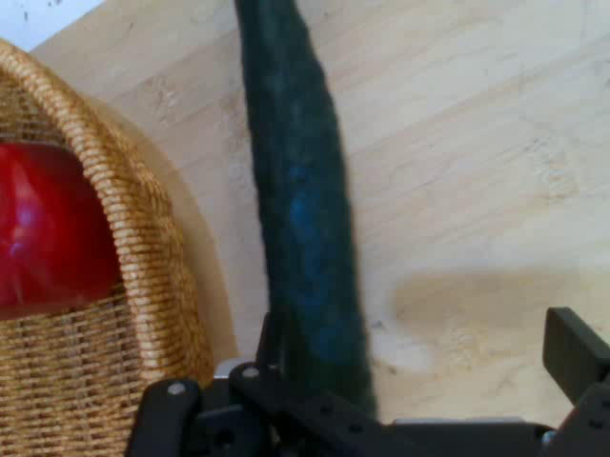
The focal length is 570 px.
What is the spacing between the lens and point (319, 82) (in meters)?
0.25

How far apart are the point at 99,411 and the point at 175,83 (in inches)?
6.42

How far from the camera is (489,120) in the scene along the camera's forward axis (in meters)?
0.23

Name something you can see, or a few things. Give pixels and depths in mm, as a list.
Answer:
- long dark green cucumber [305,219]: 252 mm

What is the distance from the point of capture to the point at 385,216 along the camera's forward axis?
0.790 ft

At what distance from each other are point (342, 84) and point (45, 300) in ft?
0.49

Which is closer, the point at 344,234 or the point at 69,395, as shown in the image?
the point at 344,234

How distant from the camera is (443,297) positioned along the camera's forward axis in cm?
23.3

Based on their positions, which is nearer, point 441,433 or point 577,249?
point 441,433

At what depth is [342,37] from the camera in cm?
24.5

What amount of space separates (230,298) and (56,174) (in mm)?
92

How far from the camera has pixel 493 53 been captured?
224 mm

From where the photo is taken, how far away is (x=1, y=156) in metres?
0.22

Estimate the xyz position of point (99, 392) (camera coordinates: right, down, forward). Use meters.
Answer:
(-0.100, 0.080, 0.283)

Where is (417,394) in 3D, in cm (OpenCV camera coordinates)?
(4.6, 6.9, 23.9)

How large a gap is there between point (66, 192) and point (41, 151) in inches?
0.94

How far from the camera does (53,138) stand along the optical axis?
281 millimetres

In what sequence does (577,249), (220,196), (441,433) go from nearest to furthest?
(441,433), (577,249), (220,196)
